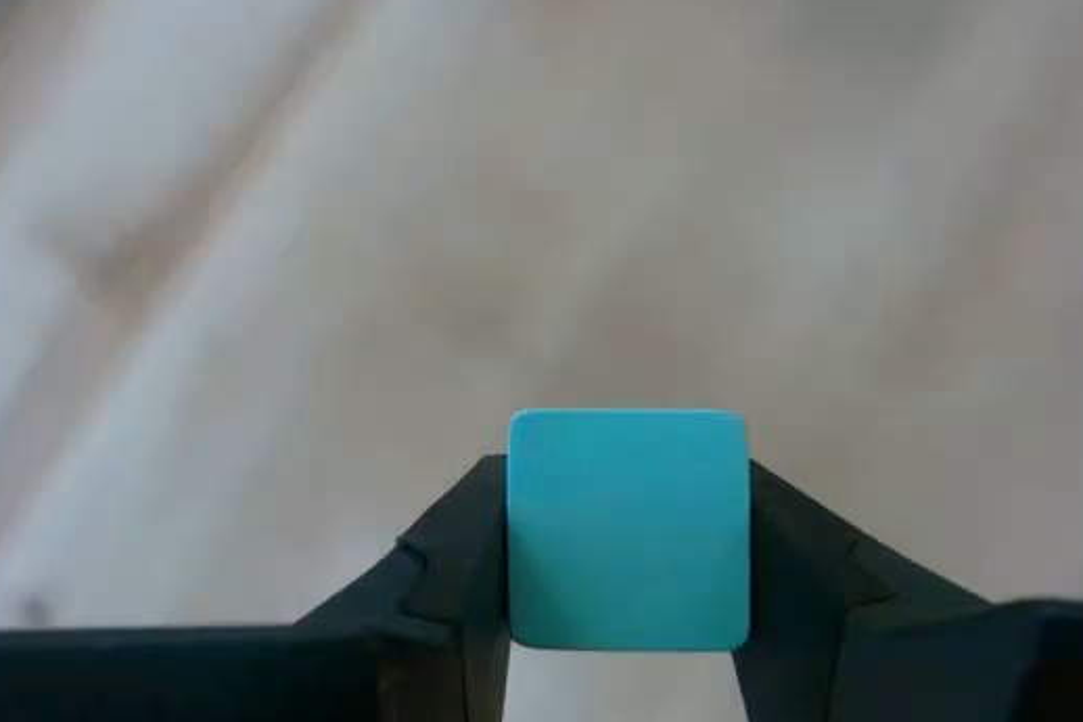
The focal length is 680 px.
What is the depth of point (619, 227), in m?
0.16
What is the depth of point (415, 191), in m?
0.17
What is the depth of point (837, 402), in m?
0.16
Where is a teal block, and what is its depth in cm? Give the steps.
Position in the image: (630, 540)
Opposite edges: (507, 530), (749, 530)
Size in pixels = 749 - 507 = 242 px
Physical size: about 3.0 cm
Distance = focal length * physical size / size in pixels = 680 * 3.0 / 242 = 8.4 cm
